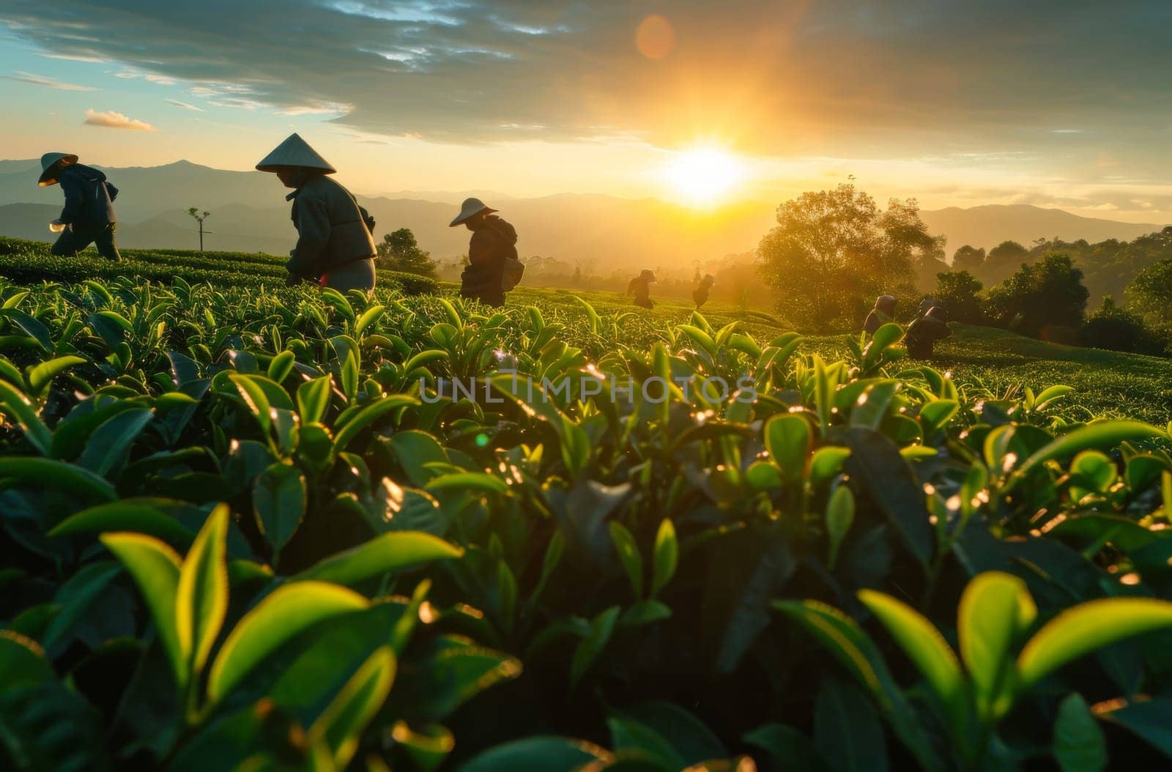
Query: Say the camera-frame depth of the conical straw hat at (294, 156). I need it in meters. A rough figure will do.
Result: Roughly 4.9 m.
